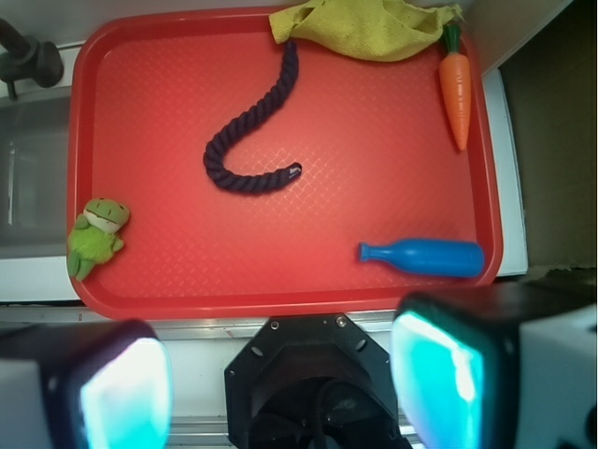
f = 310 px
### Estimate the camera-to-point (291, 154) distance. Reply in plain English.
About 30.6cm.

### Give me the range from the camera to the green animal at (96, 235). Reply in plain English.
Approximately 26.7cm.

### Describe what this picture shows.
A robot's or hand-held gripper's camera looks down at a red tray by a sink, holding a dark twisted rope, a blue bottle, a toy carrot, a yellow cloth and a small green plush animal.

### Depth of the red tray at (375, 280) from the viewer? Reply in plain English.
I'd estimate 30.0cm.

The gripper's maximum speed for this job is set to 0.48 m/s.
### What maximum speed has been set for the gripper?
The maximum speed is set to 0.48 m/s.

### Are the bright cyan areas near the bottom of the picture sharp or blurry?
They look blurry and overexposed.

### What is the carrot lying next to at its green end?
Its green end is next to the yellow cloth.

